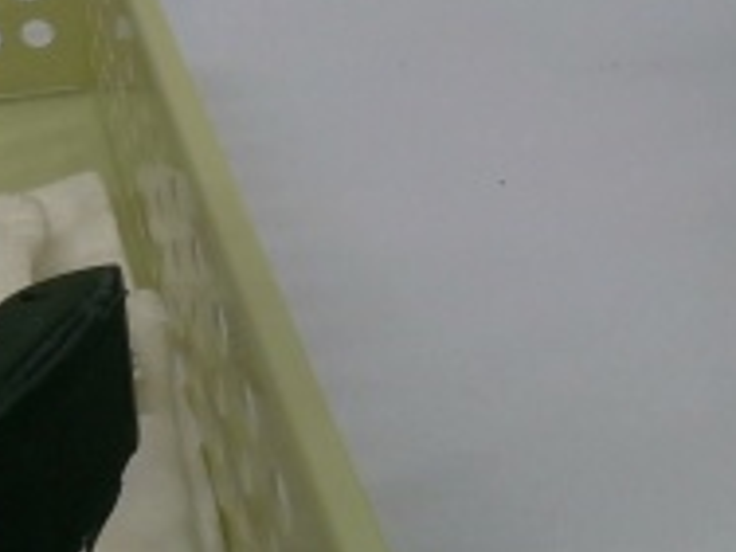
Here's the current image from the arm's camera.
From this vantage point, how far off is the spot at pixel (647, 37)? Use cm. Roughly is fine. Roughly 33 centimetres
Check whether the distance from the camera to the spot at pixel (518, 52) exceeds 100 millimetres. Yes
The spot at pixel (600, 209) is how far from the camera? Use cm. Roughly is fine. Roughly 26 centimetres
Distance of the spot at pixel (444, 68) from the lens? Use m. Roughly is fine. Roughly 0.30 metres
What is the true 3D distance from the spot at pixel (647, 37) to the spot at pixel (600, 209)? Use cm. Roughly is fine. Roughly 11 centimetres
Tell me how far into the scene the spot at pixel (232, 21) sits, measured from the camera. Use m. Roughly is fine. Roughly 0.31 metres
